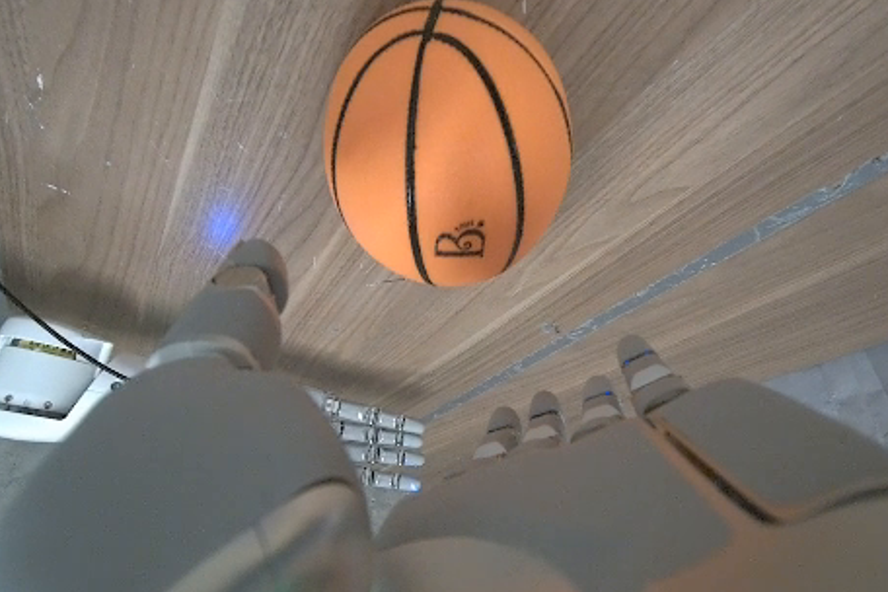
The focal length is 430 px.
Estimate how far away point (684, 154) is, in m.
0.276
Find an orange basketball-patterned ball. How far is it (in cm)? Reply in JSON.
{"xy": [446, 137], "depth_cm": 15.9}
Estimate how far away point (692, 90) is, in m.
0.243
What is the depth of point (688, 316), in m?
0.420
